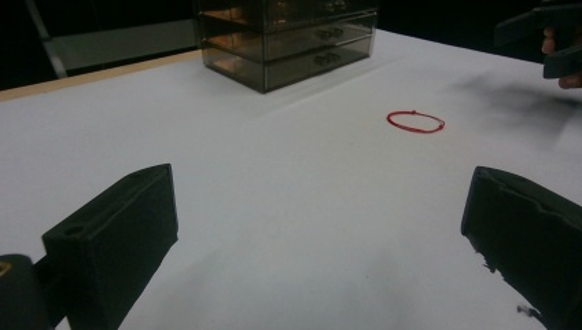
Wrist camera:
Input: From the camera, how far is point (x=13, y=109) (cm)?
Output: It's roughly 30.9 centimeters from the lens.
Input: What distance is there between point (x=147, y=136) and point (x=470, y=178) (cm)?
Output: Looks like 28.3 centimeters.
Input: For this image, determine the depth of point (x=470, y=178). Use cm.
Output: That's 24.0 centimeters.
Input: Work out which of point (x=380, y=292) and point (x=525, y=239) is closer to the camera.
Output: It's point (x=525, y=239).
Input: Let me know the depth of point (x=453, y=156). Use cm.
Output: It's about 26.5 centimeters away.
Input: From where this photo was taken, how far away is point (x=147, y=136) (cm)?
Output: I'd estimate 27.5 centimeters.
